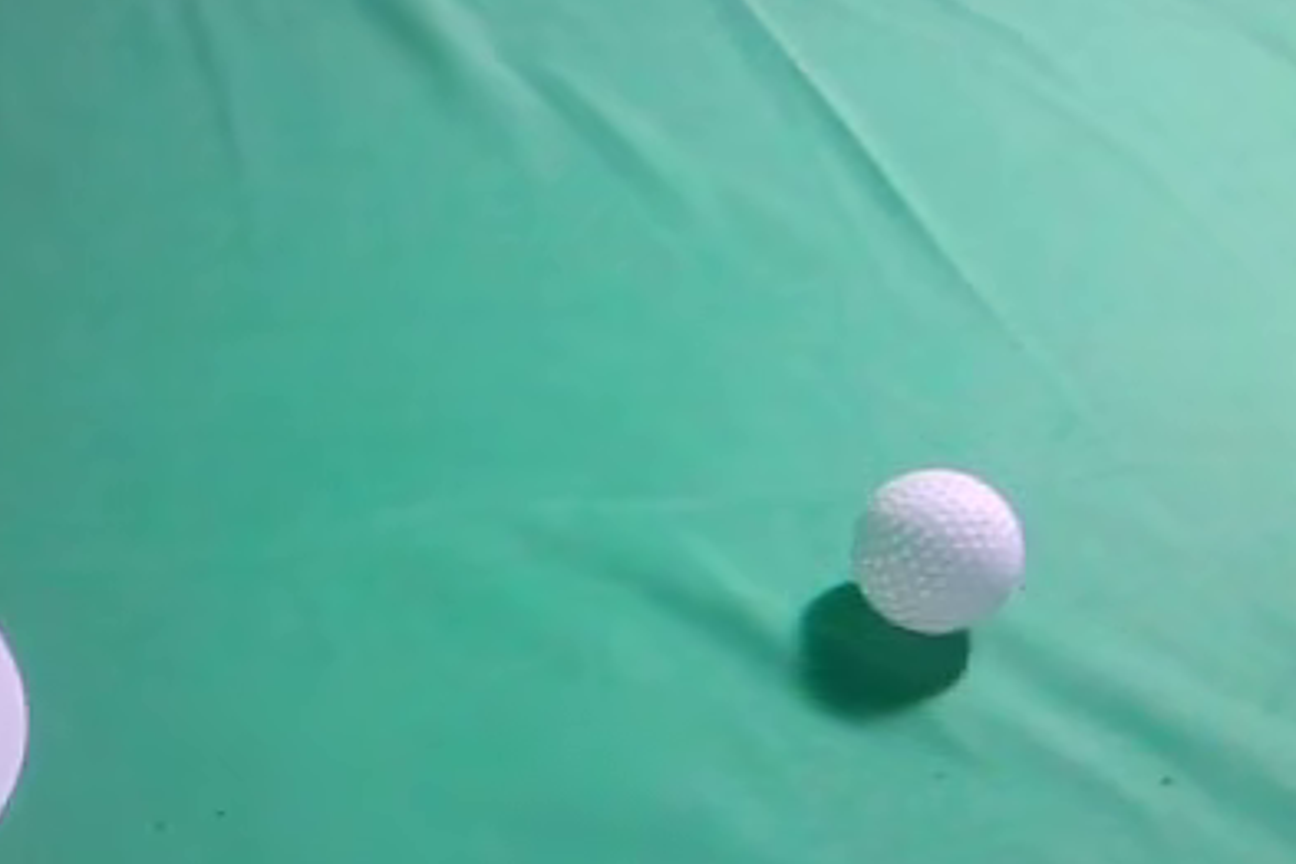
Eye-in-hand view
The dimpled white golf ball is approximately 0.038 metres in width.
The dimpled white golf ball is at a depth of 0.377 metres.
